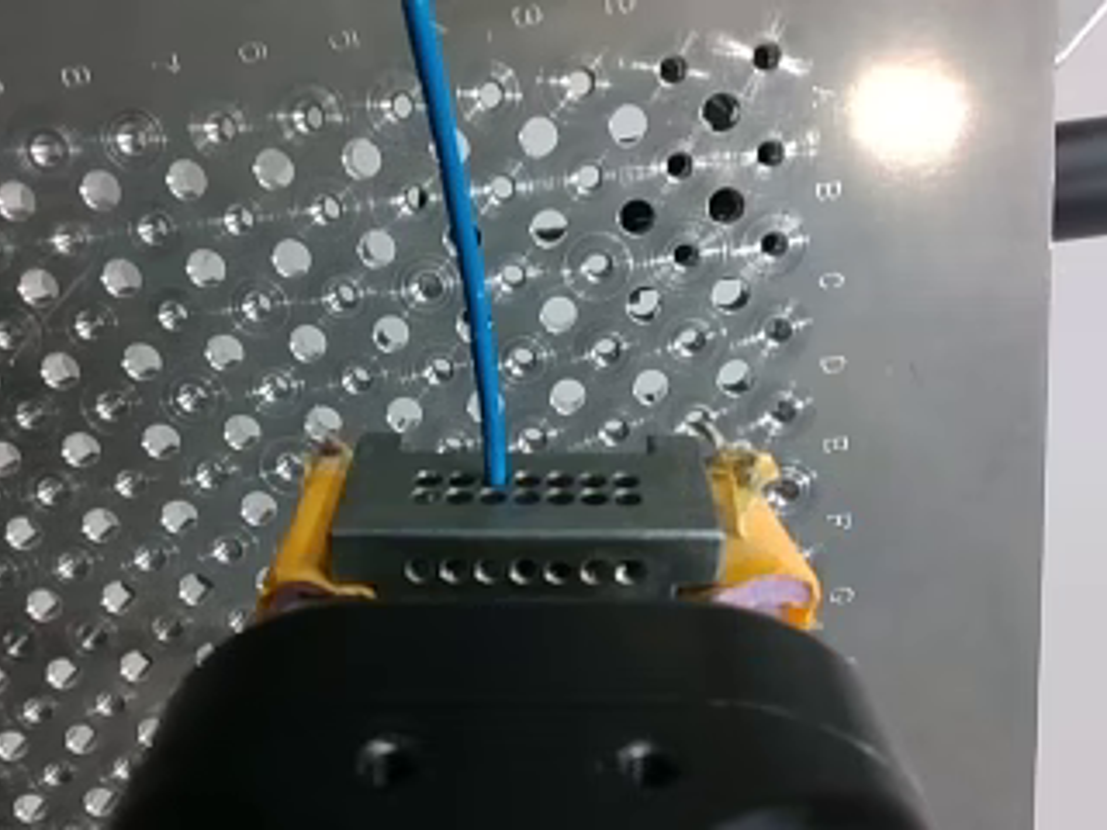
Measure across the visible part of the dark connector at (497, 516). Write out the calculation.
Physical size ≈ 4.2 cm
Edge pixels: (334, 514), (718, 519)
Size in the image = √((718 - 334)² + (519 - 514)²) = 384 px
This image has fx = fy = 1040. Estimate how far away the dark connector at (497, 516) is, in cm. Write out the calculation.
Distance from the camera = focal length · physical size / size in the image = 1040 · 4.2 / 384 = 11.4 cm
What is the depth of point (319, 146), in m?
0.237
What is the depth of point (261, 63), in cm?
23.2
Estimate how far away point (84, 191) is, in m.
0.240
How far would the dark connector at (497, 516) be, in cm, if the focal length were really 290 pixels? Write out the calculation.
Distance from the camera = focal length · physical size / size in the image = 290 · 4.2 / 384 = 3.2 cm
